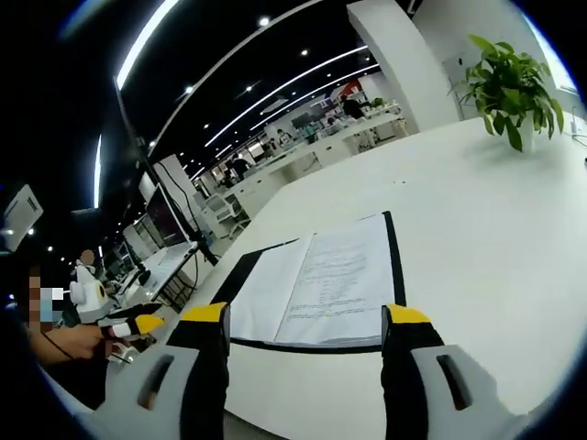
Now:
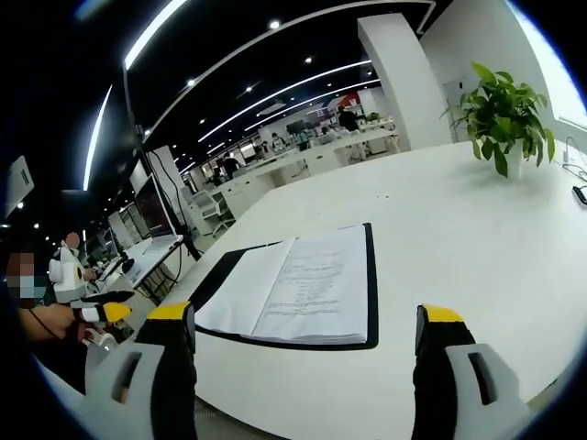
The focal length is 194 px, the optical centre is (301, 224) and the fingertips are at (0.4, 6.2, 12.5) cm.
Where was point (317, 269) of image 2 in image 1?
[340, 266]
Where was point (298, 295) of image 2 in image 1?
[321, 295]
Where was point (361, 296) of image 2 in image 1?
[387, 292]
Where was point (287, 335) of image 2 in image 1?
[312, 340]
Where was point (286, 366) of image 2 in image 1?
[311, 371]
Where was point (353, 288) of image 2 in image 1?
[379, 284]
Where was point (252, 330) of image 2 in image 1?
[275, 336]
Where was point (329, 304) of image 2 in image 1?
[354, 303]
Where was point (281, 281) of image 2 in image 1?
[302, 281]
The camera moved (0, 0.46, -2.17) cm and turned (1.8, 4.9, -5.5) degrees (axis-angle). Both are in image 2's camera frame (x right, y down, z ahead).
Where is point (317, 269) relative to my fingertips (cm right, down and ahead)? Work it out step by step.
In image 1: (340, 266)
Lens distortion: small
Without the rotation = (340, 266) rotated by (-1.8, -4.9, 5.5) degrees = (319, 275)
Disparity in y = 275 - 269 = 6 px, too small to triangulate
Depth ≈ 37.5 cm
Right of the camera ≈ 3.3 cm
Down from the camera ≈ 9.1 cm
Offset = (right, down, depth) - fingertips = (3.3, 9.1, 37.5) - (0.4, 6.2, 12.5) = (2.9, 2.9, 25.0) cm
Between the fingers? no
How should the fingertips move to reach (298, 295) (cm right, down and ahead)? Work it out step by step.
In image 1: (321, 295)
Lens distortion: small
Without the rotation = (321, 295) rotated by (-1.8, -4.9, 5.5) degrees = (297, 303)
Disparity in y = 303 - 295 = 8 px, too small to triangulate
Depth ≈ 32.8 cm
Right of the camera ≈ -0.4 cm
Down from the camera ≈ 12.7 cm
Offset = (right, down, depth) - fingertips = (-0.4, 12.7, 32.8) - (0.4, 6.2, 12.5) = (-0.8, 6.5, 20.3) cm
Between the fingers? no
